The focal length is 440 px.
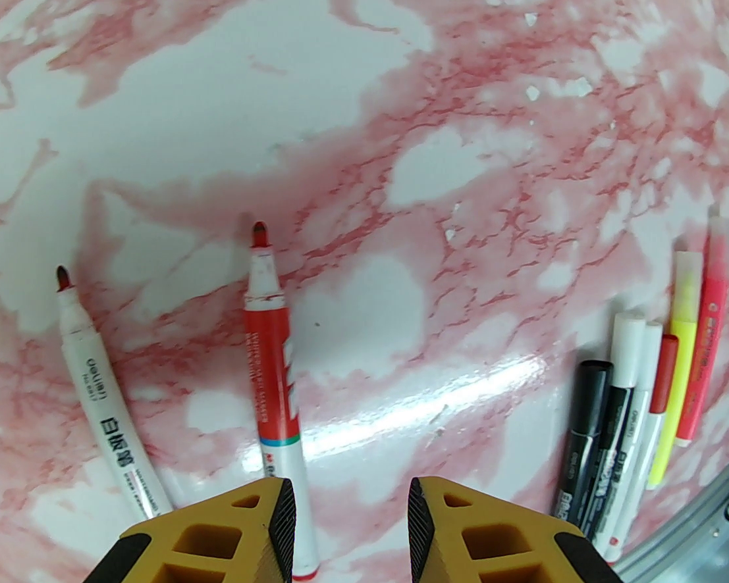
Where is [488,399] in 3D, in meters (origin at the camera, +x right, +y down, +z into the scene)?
(0.050, 0.043, 0.170)

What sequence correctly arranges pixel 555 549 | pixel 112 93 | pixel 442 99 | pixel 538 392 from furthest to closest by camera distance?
pixel 538 392 → pixel 442 99 → pixel 112 93 → pixel 555 549

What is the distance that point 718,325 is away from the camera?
0.184 m

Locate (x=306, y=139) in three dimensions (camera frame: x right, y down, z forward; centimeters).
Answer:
(-1.9, -5.1, 14.3)

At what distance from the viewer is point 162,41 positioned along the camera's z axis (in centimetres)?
12.6

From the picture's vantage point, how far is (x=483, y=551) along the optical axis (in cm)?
7.5

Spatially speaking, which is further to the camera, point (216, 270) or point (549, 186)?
point (549, 186)

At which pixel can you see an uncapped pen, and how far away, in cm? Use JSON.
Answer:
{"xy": [274, 358], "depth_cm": 13.4}

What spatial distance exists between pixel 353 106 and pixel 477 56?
56 millimetres

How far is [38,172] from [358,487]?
17.1cm

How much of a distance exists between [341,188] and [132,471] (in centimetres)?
12.4

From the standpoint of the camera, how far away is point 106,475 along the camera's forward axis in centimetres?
14.1

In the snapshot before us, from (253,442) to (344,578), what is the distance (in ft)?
0.273

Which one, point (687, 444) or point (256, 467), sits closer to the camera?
point (256, 467)

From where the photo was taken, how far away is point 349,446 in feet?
0.525

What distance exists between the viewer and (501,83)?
154 millimetres

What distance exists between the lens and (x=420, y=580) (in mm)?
83

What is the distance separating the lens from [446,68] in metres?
0.149
